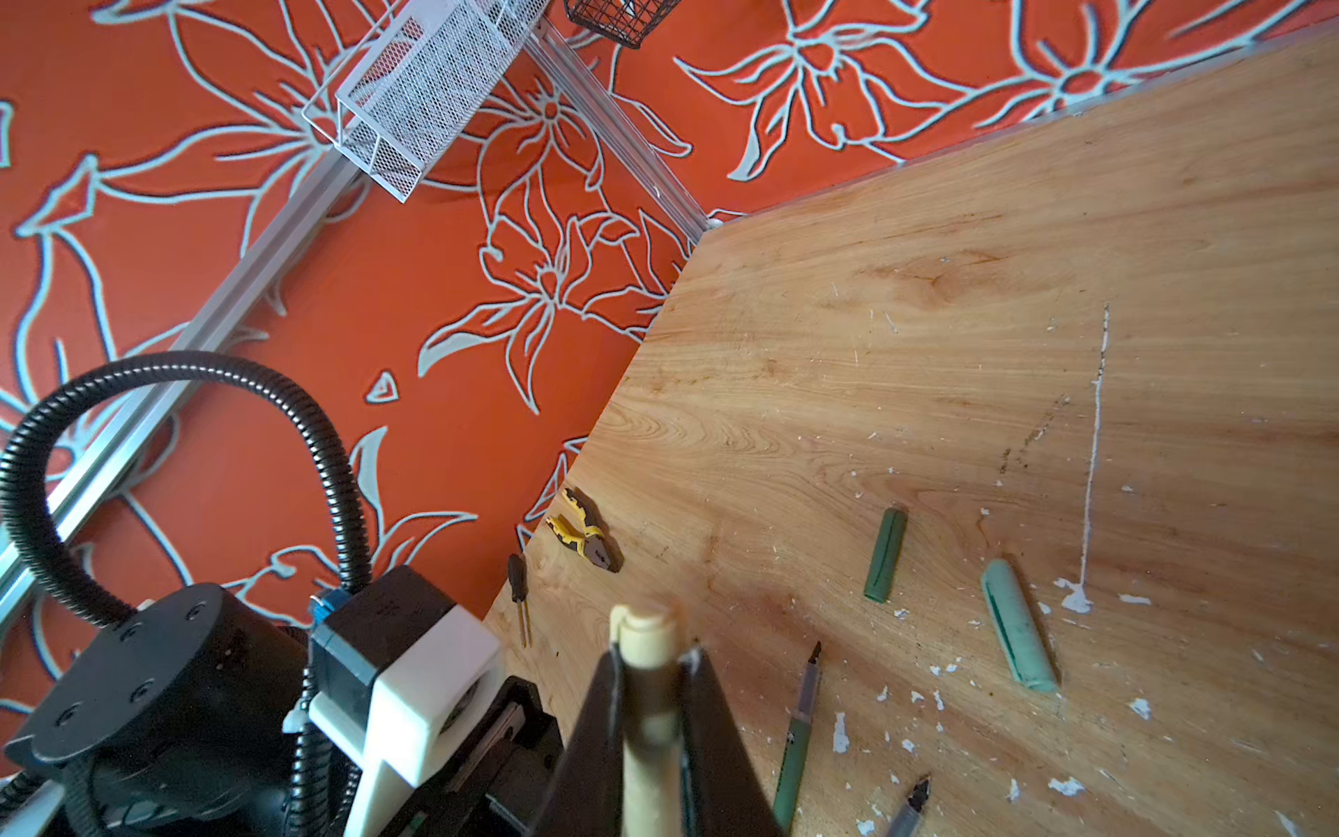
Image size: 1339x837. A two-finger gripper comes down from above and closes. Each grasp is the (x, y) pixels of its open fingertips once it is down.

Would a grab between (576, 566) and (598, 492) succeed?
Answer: Yes

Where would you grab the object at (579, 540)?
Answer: [[570, 561], [602, 508]]

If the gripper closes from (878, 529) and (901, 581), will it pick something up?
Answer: No

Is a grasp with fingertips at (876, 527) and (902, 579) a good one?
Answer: No

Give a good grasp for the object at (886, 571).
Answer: [[863, 549], [918, 559]]

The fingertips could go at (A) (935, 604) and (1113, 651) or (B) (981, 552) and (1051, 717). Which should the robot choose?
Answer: B

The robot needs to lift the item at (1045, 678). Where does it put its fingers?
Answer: [[994, 546], [1046, 719]]

